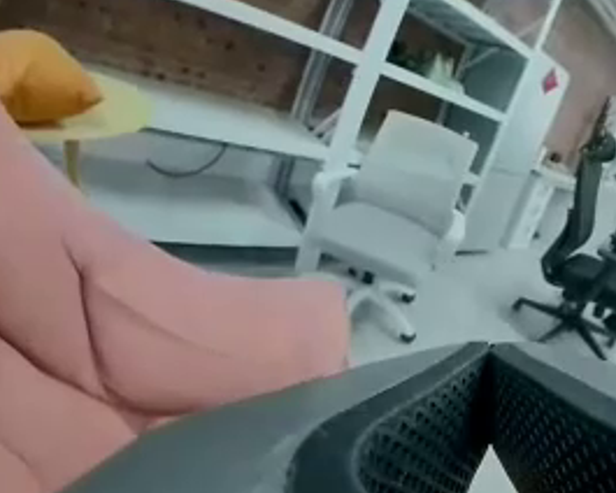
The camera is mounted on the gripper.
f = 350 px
### Determine the distance from the surface at (333, 266) to the surface at (215, 373).
A. 1.4 meters B. 6.3 meters C. 13.6 meters D. 3.0 meters
A.

### Range to the surface at (384, 329)?
A. 13.5 meters B. 6.5 meters C. 1.5 meters D. 3.2 meters
C.

### What depth does the camera see the surface at (333, 266) at?
A. 1.9 meters B. 2.9 meters C. 4.6 meters D. 7.1 meters
A.

